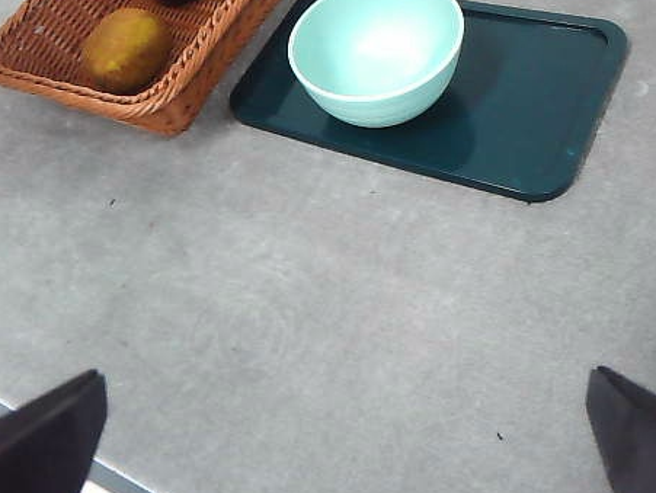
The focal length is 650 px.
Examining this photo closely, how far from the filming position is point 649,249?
14.94 inches

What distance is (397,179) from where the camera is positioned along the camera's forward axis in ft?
1.469

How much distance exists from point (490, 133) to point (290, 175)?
0.144 m

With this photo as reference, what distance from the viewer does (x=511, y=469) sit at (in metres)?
0.336

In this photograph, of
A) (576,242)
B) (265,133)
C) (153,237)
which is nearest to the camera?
(576,242)

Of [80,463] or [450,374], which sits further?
[450,374]

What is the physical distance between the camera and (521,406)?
1.151 ft

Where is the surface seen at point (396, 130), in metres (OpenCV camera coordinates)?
(0.049, -0.084, 0.467)

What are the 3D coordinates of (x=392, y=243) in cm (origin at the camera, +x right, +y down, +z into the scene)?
(4.1, -0.2, 42.1)

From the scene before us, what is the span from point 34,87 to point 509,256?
1.182 feet

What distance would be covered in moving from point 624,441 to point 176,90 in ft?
1.342

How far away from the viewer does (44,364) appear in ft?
1.416

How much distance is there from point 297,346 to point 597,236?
0.631 feet

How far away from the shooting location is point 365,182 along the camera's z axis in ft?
1.483

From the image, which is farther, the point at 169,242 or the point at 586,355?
the point at 169,242

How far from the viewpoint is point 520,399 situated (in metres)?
0.353

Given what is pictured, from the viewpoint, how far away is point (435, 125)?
0.460m
